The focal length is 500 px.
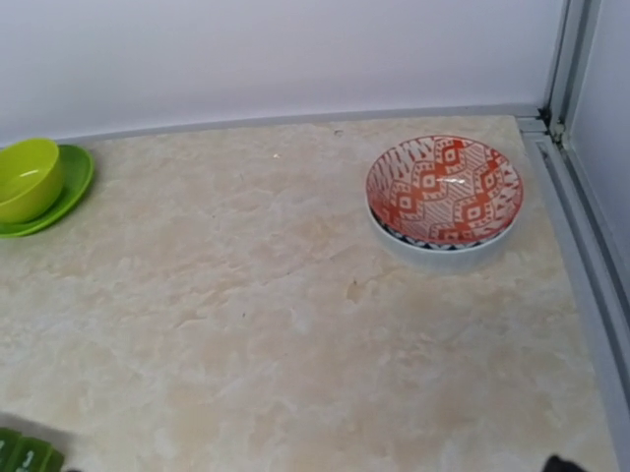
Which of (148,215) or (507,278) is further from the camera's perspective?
(148,215)

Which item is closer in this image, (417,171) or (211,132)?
(417,171)

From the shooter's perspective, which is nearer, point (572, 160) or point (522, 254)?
point (522, 254)

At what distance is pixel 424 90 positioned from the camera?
0.57m

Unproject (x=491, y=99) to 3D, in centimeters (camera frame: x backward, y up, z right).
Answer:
(-57.5, 16.5, 21.9)

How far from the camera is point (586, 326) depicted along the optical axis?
14.22 inches

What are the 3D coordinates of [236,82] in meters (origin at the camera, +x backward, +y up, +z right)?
(-0.581, 0.184, -0.088)

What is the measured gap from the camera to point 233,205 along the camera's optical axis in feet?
1.62

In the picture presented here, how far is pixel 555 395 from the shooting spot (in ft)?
1.06

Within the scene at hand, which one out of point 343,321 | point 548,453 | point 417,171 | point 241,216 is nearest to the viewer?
point 548,453

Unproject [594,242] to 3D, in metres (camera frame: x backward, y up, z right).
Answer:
(-0.436, -0.006, 0.268)

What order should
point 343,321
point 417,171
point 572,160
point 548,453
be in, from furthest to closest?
point 572,160 → point 417,171 → point 343,321 → point 548,453

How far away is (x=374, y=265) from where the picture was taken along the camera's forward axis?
1.387 feet

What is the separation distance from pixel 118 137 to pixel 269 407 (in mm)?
438

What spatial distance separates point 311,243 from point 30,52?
1.422 feet

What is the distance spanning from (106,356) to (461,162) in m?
0.34

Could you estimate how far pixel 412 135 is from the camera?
53.3cm

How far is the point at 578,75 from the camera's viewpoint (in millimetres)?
510

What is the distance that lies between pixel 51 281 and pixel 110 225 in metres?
0.08

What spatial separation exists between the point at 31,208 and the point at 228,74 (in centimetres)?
27.0

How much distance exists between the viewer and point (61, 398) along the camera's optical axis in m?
0.37

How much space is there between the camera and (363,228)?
0.45 meters

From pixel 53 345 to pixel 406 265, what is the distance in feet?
1.03
